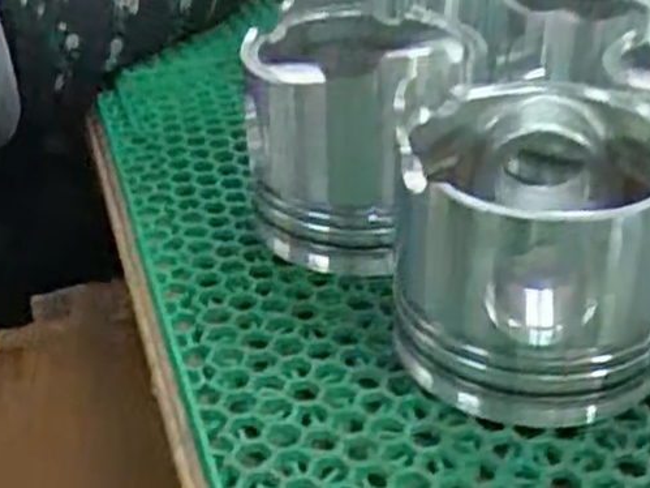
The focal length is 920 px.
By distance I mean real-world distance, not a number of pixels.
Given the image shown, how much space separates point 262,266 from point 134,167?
11.5 centimetres

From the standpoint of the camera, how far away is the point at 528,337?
0.27 m

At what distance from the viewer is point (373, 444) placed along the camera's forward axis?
279mm

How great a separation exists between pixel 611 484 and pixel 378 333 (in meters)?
0.10

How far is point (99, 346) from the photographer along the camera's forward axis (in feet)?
2.11

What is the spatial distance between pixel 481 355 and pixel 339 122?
11.2 cm

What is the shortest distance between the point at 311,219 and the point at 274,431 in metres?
0.09

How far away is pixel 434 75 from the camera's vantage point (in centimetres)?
31.7

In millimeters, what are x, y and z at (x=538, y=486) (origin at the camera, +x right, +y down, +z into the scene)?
(61, 69, 263)

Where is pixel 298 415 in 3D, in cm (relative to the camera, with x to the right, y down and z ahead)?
(-0.8, 5.4, 29.0)

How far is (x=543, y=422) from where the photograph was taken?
281mm

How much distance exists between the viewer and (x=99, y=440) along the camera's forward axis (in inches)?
24.25

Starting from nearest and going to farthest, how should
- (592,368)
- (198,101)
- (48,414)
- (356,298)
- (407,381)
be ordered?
(592,368)
(407,381)
(356,298)
(198,101)
(48,414)

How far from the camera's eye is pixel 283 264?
0.36 metres

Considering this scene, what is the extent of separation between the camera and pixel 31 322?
642mm

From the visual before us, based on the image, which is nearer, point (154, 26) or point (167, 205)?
point (167, 205)

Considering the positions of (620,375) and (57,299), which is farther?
(57,299)

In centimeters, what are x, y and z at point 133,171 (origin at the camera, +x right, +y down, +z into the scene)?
(-9.0, -3.4, 43.8)

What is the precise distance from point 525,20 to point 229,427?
0.22 metres

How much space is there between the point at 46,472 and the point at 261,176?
1.191 feet

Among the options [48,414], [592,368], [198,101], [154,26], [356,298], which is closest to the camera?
[592,368]

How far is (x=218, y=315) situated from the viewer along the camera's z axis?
335 mm
